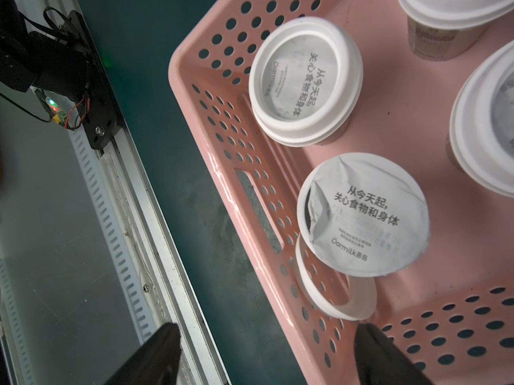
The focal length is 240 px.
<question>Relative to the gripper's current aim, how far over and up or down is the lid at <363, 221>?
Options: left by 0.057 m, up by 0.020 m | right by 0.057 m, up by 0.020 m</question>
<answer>right by 0.057 m, up by 0.020 m</answer>
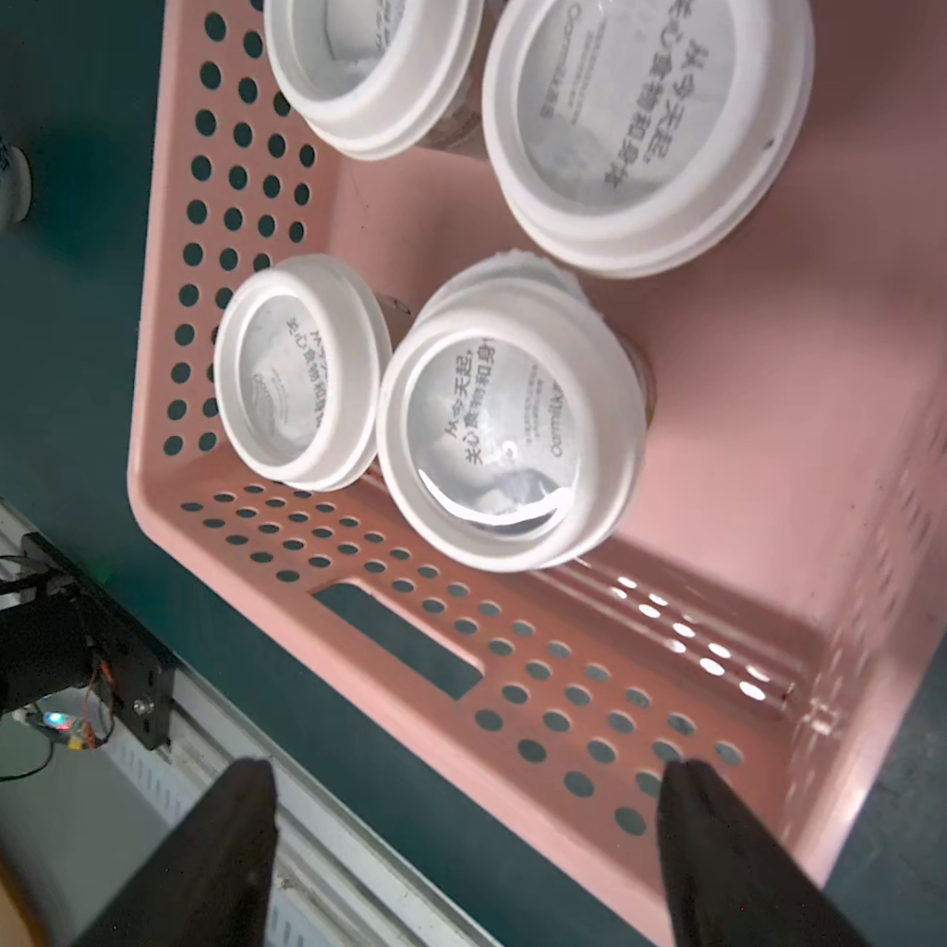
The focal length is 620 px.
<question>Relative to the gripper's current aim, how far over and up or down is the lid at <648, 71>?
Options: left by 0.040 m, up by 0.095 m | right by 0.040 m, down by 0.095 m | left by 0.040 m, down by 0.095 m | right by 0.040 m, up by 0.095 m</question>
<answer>right by 0.040 m, up by 0.095 m</answer>
